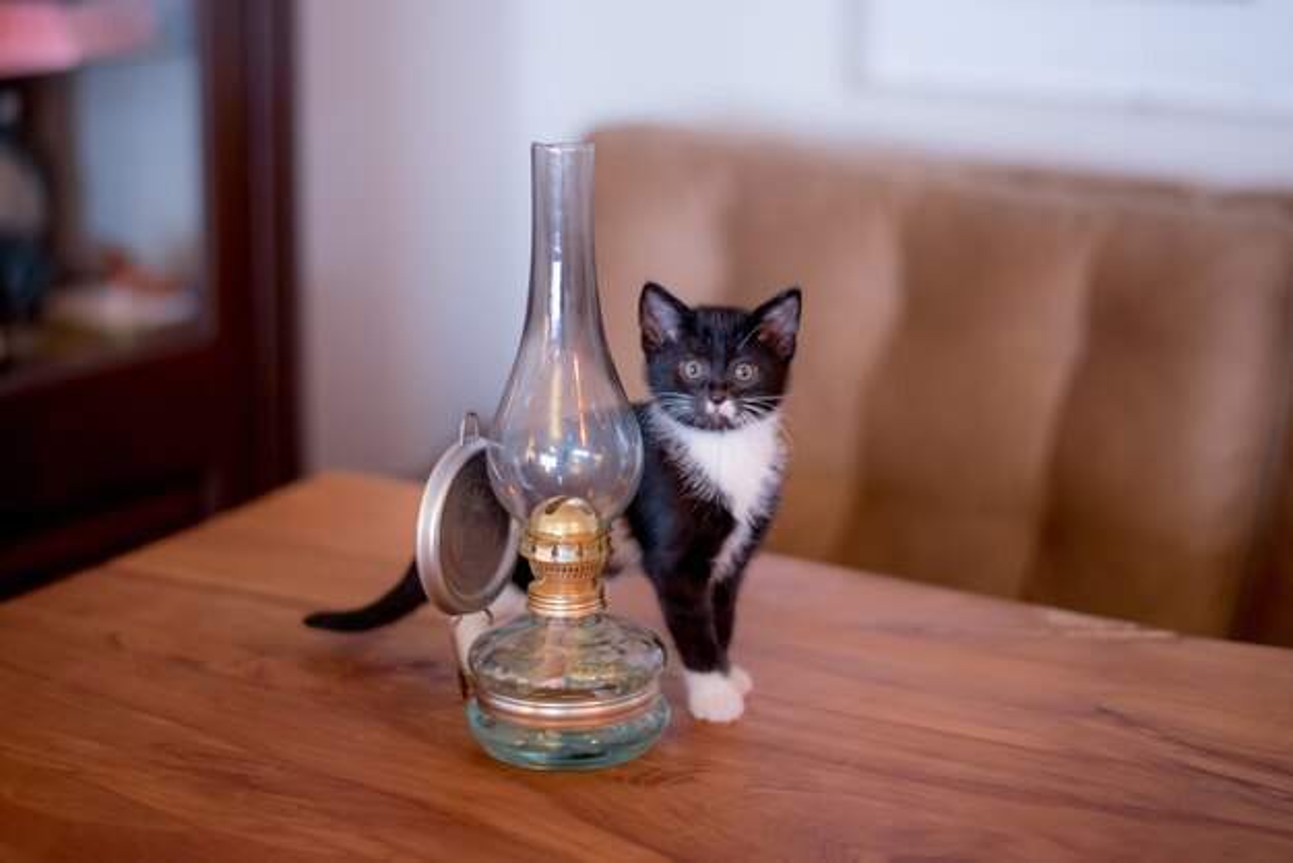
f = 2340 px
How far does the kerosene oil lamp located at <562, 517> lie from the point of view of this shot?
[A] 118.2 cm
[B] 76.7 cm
A
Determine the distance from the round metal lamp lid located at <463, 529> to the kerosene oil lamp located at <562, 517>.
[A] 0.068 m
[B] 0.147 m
A
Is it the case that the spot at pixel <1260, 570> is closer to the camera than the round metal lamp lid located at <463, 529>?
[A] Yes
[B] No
B
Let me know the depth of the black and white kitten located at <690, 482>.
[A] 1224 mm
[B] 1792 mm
A
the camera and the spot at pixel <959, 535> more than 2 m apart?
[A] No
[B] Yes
A
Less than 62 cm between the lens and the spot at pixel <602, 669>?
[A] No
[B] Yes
A
